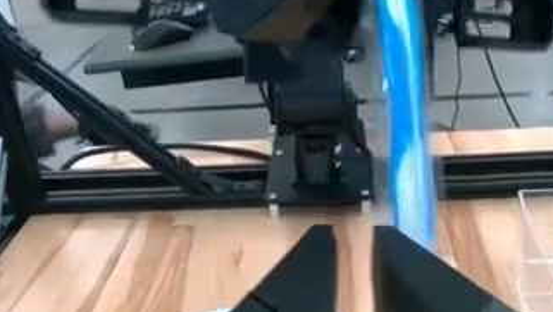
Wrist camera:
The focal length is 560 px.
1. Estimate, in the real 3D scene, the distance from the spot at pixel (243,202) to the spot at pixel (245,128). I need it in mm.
2163 mm.
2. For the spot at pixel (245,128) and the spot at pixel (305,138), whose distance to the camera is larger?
The spot at pixel (245,128).
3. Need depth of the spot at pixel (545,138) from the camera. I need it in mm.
746 mm.
